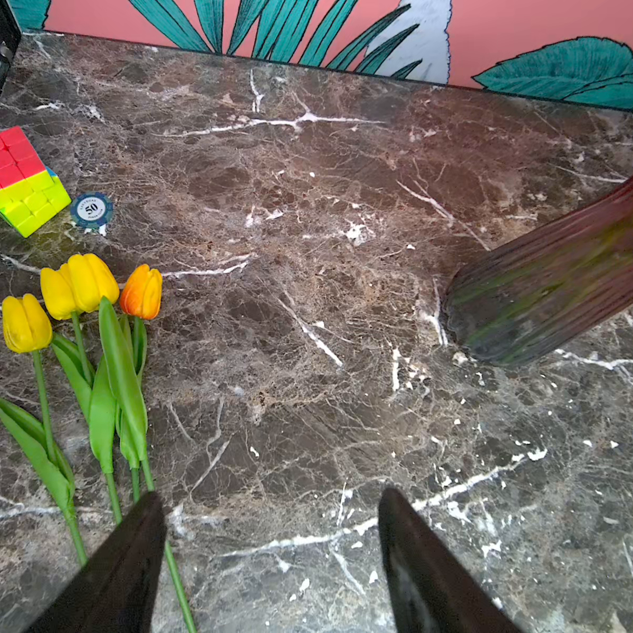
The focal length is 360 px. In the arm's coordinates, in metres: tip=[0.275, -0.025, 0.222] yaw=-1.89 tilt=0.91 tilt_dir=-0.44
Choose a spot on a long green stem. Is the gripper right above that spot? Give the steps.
Long green stem: pixel (36, 354)
Spot straight below the gripper: (229, 491)
Offset right in the image ≈ -0.164 m
Offset up in the image ≈ 0.097 m
Image right, in the arm's axes = (cos(yaw), sin(yaw)) = (cos(-1.89), sin(-1.89)) = (-0.314, -0.949)
Image up, in the arm's axes = (-sin(yaw), cos(yaw)) = (0.949, -0.314)
Move = offset right × image right + offset up × image up = -0.164 × (-0.314, -0.949) + 0.097 × (0.949, -0.314) = (0.144, 0.125) m
New position = tip + move = (0.275, -0.025) + (0.144, 0.125) = (0.419, 0.100) m
Distance to move = √(0.144² + 0.125²) = 0.191 m
Lined up (within 0.02 m)? 0.191 ≥ 0.02, so no
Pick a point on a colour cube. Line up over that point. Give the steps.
Colour cube: pixel (19, 188)
Spot straight below the gripper: (229, 491)
Offset right in the image ≈ -0.190 m
Offset up in the image ≈ 0.218 m
Image right, in the arm's axes = (cos(yaw), sin(yaw)) = (cos(-1.89), sin(-1.89)) = (-0.314, -0.949)
Image up, in the arm's axes = (-sin(yaw), cos(yaw)) = (0.949, -0.314)
Move = offset right × image right + offset up × image up = -0.190 × (-0.314, -0.949) + 0.218 × (0.949, -0.314) = (0.267, 0.112) m
New position = tip + move = (0.275, -0.025) + (0.267, 0.112) = (0.542, 0.087) m
Distance to move = √(0.267² + 0.112²) = 0.290 m
Lined up before moving (within 0.02 m)? 0.290 ≥ 0.02, so no
